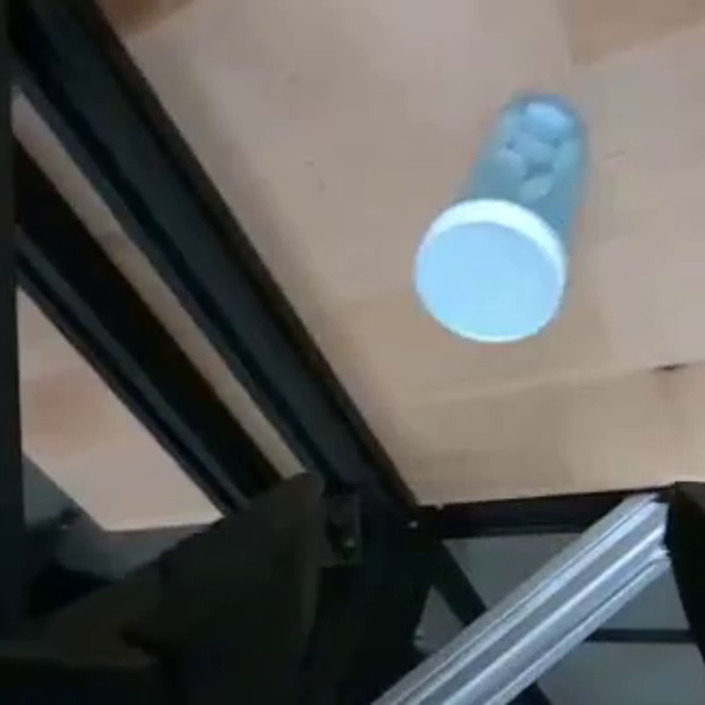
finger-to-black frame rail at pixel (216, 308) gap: 13.3 cm
